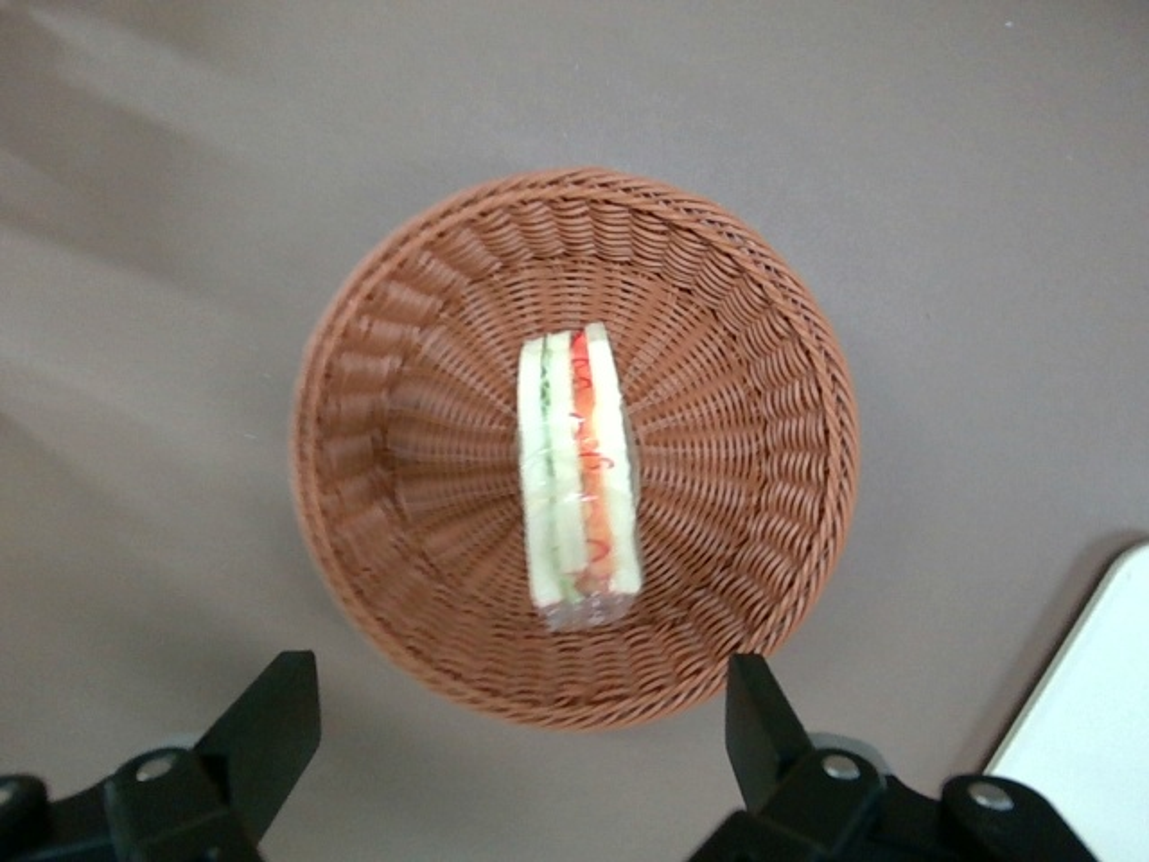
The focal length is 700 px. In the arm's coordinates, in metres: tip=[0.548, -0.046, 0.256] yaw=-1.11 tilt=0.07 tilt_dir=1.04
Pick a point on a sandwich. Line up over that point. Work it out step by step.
Sandwich: pixel (578, 471)
Where the gripper would land: (561, 528)
Gap right in the picture ≈ 0.007 m
Gap up in the picture ≈ 0.022 m
Picture right, in the arm's axes = (cos(yaw), sin(yaw)) = (cos(-1.11), sin(-1.11)) = (0.445, -0.896)
Picture up, in the arm's axes = (-sin(yaw), cos(yaw)) = (0.896, 0.445)
Move = gap right × picture right + gap up × picture up = 0.007 × (0.445, -0.896) + 0.022 × (0.896, 0.445) = (0.023, 0.004) m
Target = tip + move = (0.548, -0.046) + (0.023, 0.004) = (0.571, -0.042) m
Length of the move = √(0.023² + 0.004²) = 0.023 m
Lined up before moving (within 0.02 m)? 0.023 ≥ 0.02, so no
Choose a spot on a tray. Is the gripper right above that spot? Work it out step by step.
Tray: pixel (1092, 719)
Where the gripper would land: (561, 528)
Gap right in the picture ≈ 0.315 m
Gap up in the picture ≈ -0.148 m
Picture right, in the arm's axes = (cos(yaw), sin(yaw)) = (cos(-1.11), sin(-1.11)) = (0.445, -0.896)
Picture up, in the arm's axes = (-sin(yaw), cos(yaw)) = (0.896, 0.445)
Move = gap right × picture right + gap up × picture up = 0.315 × (0.445, -0.896) + (-0.148) × (0.896, 0.445) = (0.008, -0.348) m
Target = tip + move = (0.548, -0.046) + (0.008, -0.348) = (0.556, -0.394) m
Length of the move = √(0.008² + (-0.348)²) = 0.348 m
Lined up (within 0.02 m)? 0.348 ≥ 0.02, so no
